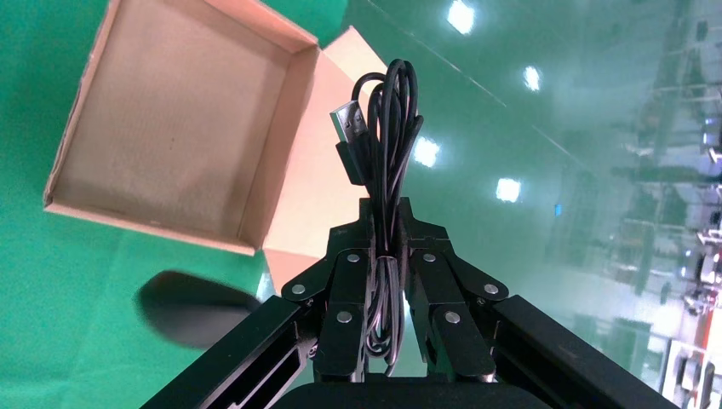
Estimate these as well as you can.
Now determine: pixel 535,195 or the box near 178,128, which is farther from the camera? My answer is pixel 535,195.
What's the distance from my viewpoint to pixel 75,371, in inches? Estimated at 13.1 in.
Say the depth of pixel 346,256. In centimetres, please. Estimated at 11.5 cm.
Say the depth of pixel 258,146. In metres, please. Pixel 258,146 sits about 0.417 m away.
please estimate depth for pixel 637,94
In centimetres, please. 121.0 cm from the camera.
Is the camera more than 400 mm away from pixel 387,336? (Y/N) N
